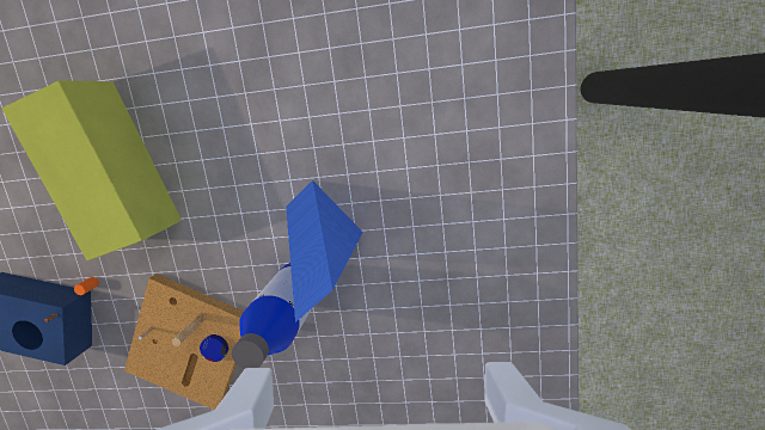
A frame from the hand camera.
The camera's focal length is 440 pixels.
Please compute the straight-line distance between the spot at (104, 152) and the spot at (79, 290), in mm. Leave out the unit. 212
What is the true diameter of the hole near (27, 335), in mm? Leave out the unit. 42
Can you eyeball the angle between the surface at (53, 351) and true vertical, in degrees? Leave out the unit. 90
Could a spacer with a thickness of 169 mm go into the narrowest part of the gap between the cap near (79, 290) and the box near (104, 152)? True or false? false
